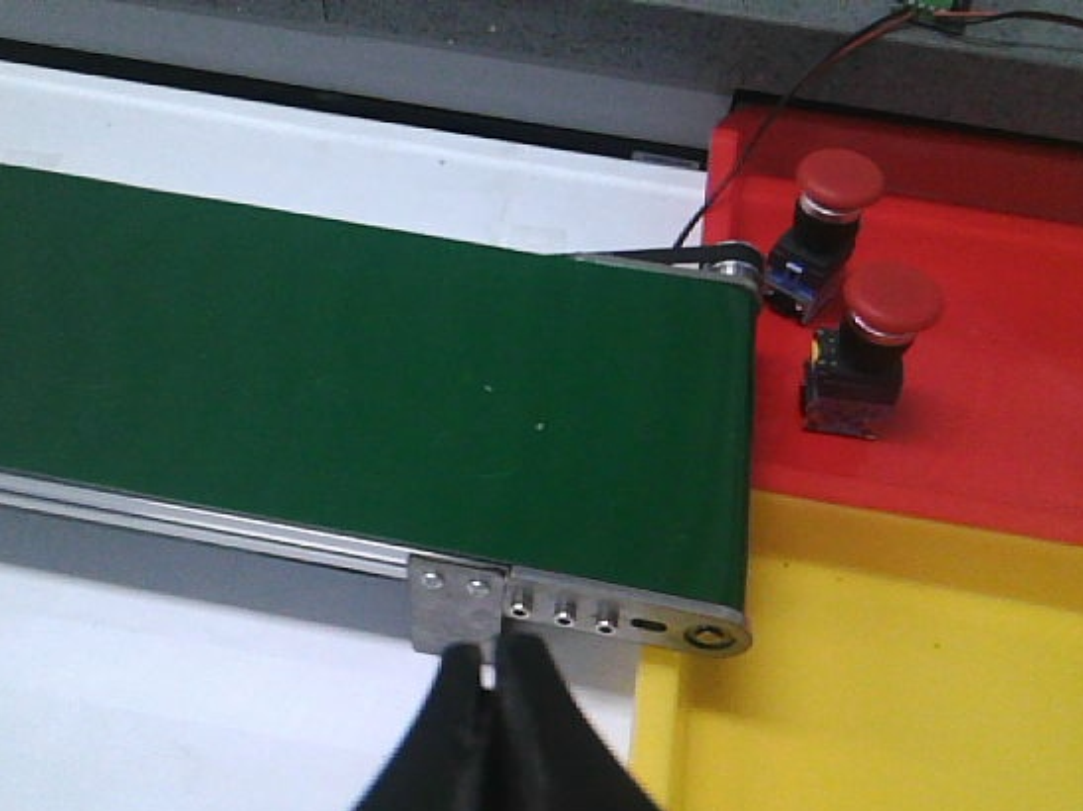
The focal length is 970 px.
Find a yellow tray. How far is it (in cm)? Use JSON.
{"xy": [901, 766], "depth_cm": 35.3}
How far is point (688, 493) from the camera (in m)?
0.34
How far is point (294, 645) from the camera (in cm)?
37.6
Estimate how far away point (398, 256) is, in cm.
40.2
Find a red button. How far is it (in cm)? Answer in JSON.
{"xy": [840, 179], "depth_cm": 43.0}
